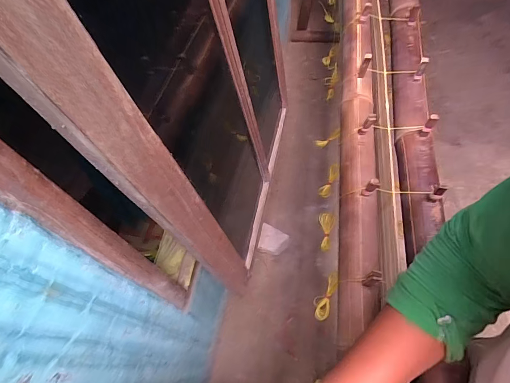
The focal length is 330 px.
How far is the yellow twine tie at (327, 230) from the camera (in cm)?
79.4
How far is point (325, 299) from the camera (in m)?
0.631
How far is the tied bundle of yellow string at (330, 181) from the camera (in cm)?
82.9
